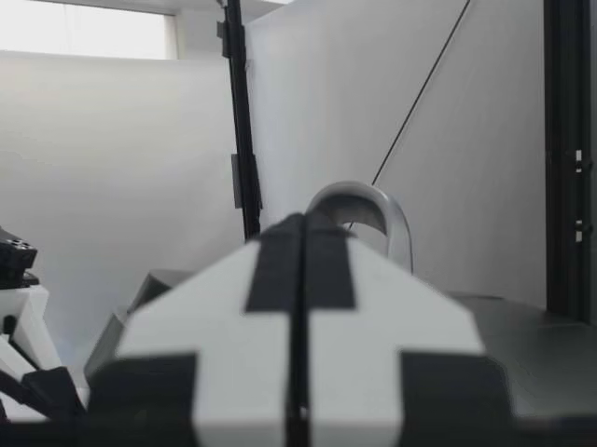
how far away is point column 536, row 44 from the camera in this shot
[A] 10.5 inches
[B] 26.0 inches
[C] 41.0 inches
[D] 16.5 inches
D
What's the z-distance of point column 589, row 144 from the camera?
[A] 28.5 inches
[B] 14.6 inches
B
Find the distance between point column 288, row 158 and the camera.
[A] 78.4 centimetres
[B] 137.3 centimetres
A
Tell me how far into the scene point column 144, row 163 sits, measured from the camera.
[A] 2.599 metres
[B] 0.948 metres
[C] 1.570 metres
B
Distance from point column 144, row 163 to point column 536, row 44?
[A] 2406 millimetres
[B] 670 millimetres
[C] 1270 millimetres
B
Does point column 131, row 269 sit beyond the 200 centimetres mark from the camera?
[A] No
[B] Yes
A
